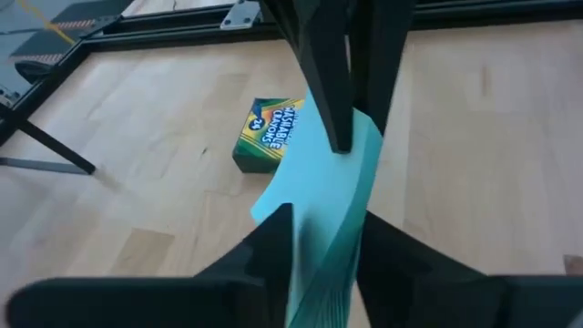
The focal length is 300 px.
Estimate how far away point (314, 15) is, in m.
0.085
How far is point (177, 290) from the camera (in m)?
0.036
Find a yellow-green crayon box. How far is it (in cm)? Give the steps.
Position in the image: (271, 117)
Endpoints: (250, 172), (280, 98)
Size in pixels = sqrt((280 - 250)^2 + (172 - 98)^2) = 80 px
Real size ≈ 7.6 cm
Depth = focal length * real size / size in pixels = 300 * 7.6 / 80 = 28.5 cm
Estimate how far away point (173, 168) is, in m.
0.305
